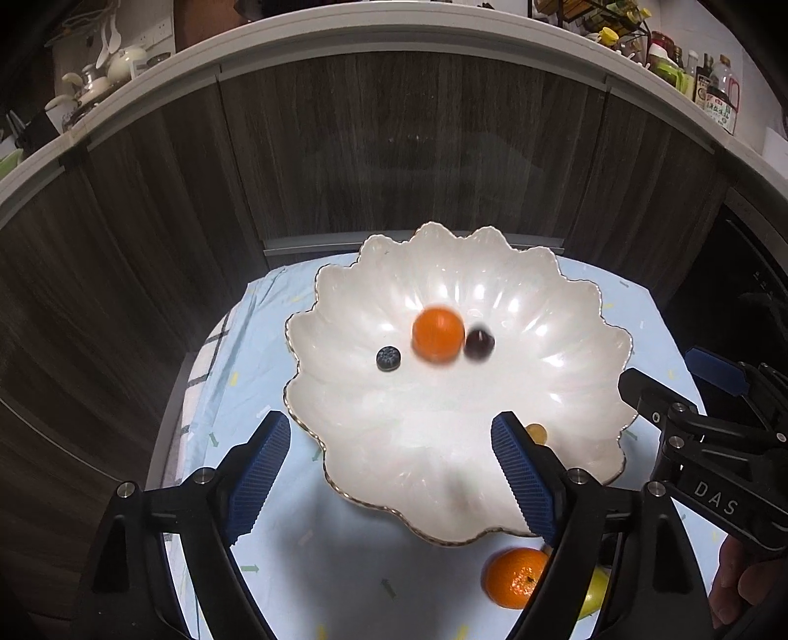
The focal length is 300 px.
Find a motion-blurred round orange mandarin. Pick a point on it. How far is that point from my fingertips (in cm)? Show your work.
Where the fingertips would meet: at (390, 413), depth ≈ 13.1 cm
Motion-blurred round orange mandarin: at (439, 330), depth ≈ 24.8 cm
Forward = object depth - fingertip depth = 24.8 - 13.1 = 11.7 cm
Right of the fingertips ≈ 4.0 cm
Down from the fingertips ≈ -3.9 cm
Straight-line distance = sqrt(forward^2 + right^2 + down^2) = sqrt(11.7^2 + 4.0^2 + (-3.9)^2) = 13.0 cm
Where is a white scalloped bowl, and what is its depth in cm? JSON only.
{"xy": [403, 438], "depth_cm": 22.4}
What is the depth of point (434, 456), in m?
0.21
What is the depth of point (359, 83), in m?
0.30
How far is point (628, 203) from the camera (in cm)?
40.9
